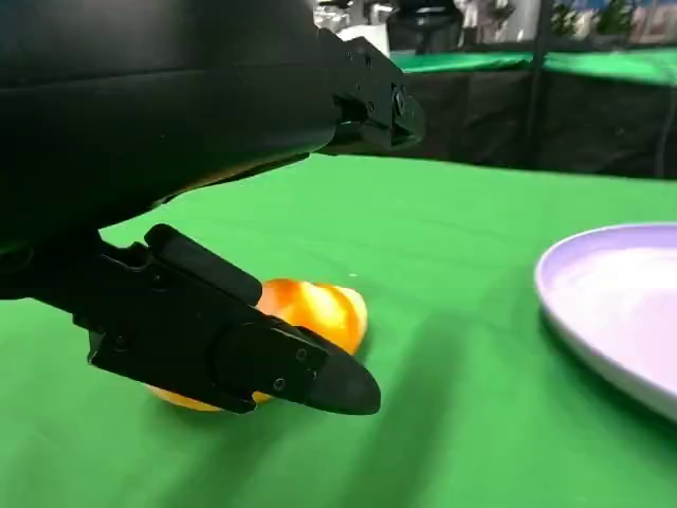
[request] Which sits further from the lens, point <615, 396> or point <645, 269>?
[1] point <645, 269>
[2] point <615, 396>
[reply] 1
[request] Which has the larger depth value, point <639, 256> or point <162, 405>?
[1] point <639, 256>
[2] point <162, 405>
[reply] 1
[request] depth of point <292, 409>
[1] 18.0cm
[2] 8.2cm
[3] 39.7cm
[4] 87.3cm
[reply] 1
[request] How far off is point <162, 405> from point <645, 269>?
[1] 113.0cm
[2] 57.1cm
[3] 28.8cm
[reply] 3
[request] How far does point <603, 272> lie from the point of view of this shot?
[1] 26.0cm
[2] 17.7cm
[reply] 1
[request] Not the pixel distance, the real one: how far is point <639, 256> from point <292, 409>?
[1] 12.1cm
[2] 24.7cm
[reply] 2
